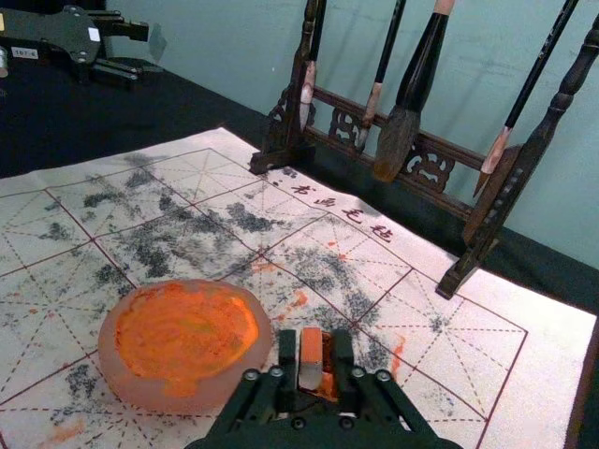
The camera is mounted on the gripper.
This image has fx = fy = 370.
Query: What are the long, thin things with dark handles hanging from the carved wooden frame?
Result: Calligraphy brushes
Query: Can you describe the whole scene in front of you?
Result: A white mat with a printed grid and dark smudges lies on a black-covered table, with a round dish of orange paint resting on it. Behind it, brushes hang from a dark carved wooden stand against a pale blue-green wall. My gripper is holding a small orange and grey object near the dish, and part of another robotic device shows at the top left.
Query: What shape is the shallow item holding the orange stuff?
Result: Round
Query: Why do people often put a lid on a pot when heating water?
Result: A lid keeps heat and steam in, so the water boils sooner.
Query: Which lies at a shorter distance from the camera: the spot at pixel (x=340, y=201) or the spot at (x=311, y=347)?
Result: spot at (x=311, y=347)
